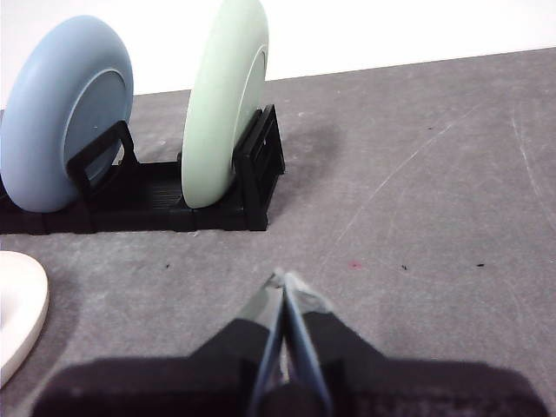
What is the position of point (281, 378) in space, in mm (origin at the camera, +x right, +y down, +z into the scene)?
(-2, 98, 224)

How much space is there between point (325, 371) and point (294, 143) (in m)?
0.449

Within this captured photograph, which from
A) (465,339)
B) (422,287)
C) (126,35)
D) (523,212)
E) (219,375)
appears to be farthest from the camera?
(126,35)

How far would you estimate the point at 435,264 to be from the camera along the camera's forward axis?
294 millimetres

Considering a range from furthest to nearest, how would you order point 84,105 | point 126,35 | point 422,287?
1. point 126,35
2. point 84,105
3. point 422,287

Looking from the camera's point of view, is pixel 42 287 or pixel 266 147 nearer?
pixel 42 287

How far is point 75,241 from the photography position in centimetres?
39.3

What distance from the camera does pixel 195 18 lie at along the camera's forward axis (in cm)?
70.8

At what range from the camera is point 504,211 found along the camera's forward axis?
1.087 ft

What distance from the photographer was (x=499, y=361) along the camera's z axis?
0.224m

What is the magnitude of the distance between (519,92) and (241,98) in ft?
1.375

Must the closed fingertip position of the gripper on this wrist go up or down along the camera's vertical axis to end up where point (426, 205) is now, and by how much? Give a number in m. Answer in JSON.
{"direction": "up", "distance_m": 0.028}

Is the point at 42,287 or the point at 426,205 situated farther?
the point at 426,205

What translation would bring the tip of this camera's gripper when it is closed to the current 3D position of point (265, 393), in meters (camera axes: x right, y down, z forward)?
(-0.004, 0.016, -0.044)

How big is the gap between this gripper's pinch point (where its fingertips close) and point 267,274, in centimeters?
18.2

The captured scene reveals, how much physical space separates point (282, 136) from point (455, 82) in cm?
28.4

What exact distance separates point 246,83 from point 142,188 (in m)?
0.219

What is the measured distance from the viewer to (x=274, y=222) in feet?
1.214

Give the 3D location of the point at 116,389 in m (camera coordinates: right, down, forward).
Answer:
(-0.022, 0.024, 0.052)

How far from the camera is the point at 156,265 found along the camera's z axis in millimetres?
343

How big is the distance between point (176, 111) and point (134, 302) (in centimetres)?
45.0

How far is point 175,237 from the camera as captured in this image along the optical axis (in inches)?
14.76

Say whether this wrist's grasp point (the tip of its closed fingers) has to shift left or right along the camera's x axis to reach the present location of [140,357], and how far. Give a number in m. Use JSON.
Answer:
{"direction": "left", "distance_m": 0.097}

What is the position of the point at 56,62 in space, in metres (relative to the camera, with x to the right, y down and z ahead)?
(-0.179, -0.114, 0.309)

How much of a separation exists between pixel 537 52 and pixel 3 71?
1014 millimetres

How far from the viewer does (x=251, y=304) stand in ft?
0.340

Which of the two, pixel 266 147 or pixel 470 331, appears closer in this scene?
pixel 470 331
